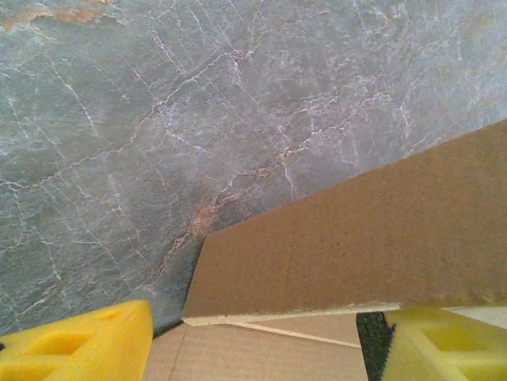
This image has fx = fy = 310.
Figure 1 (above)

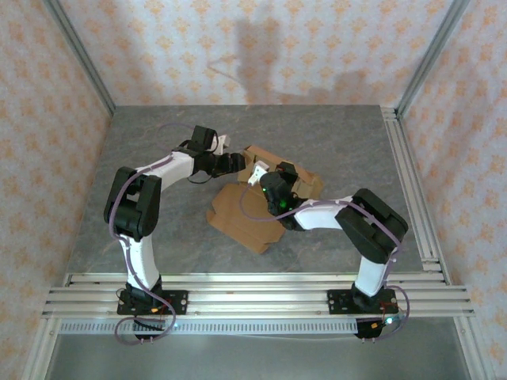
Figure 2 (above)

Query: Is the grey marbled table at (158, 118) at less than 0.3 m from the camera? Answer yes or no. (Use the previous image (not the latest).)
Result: Yes.
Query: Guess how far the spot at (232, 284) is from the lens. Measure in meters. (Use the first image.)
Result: 0.116 m.
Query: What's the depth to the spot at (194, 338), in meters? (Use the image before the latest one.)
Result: 0.150 m.
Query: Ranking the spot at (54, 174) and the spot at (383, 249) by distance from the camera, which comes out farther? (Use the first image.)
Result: The spot at (54, 174).
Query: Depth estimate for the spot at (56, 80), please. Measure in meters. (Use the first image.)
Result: 0.117 m.
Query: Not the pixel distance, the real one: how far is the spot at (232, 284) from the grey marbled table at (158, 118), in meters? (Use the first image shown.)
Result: 0.079 m.
